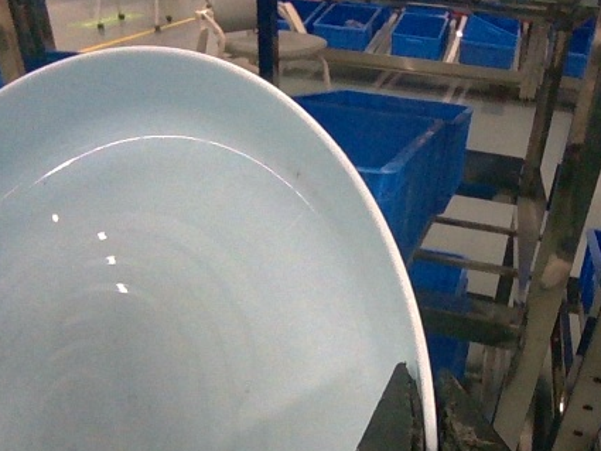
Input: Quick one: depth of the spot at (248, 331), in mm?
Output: 124 millimetres
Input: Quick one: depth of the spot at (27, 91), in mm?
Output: 146 millimetres
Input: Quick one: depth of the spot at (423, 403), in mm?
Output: 82 millimetres
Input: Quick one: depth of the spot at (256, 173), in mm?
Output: 129 millimetres
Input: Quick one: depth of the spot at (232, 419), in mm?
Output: 120 millimetres
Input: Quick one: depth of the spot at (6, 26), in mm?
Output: 712 millimetres
